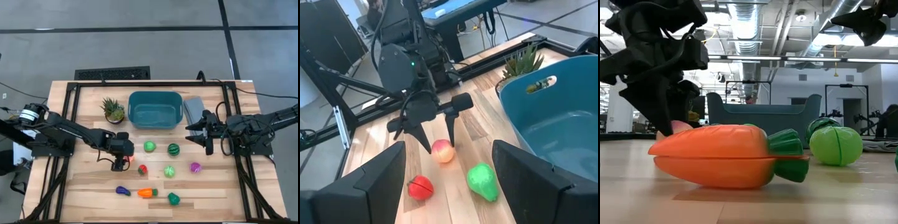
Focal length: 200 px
How far off is the teal tupperware at (579,87) from the hand's fingertips?
Answer: 38.8 cm in a straight line.
